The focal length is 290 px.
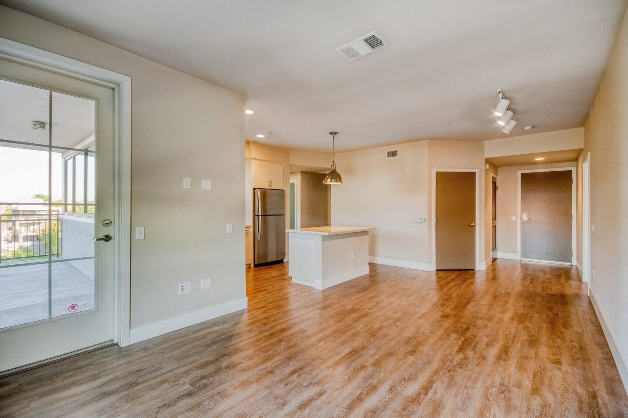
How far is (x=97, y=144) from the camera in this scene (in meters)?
2.51

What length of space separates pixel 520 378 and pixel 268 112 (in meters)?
3.96

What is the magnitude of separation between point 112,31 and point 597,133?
5.03 meters

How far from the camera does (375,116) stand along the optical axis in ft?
14.1

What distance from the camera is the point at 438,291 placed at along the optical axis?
4.32 m

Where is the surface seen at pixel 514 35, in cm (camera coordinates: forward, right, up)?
(229, 159, 137)

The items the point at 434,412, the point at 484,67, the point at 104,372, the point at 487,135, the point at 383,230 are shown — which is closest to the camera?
the point at 434,412

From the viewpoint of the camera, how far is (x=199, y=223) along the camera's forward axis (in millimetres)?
3105

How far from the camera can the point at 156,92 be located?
9.11ft

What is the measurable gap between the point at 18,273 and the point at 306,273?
325 cm

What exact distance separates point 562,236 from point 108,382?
8152 millimetres

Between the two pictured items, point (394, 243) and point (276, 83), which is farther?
point (394, 243)

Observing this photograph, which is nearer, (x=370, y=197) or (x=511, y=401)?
(x=511, y=401)

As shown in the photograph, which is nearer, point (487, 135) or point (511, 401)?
point (511, 401)

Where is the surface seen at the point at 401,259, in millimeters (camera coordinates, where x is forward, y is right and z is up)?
(6105, 1829, -1068)

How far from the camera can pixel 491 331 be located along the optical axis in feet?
9.67

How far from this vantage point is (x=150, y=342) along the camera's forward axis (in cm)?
266

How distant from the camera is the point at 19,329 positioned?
2.16 metres

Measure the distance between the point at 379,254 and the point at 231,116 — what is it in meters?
4.40

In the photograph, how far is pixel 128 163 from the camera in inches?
102

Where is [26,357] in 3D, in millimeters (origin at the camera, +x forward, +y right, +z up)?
(2199, -2178, -1124)

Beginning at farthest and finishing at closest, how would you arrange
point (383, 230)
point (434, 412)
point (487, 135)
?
point (383, 230)
point (487, 135)
point (434, 412)

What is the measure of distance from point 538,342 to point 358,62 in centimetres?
310
